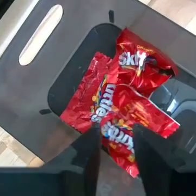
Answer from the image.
Input: I need the distance from the fingertips to the top red packet at [116, 136].
Options: 13.5 cm | 6.3 cm | 2.9 cm
Output: 6.3 cm
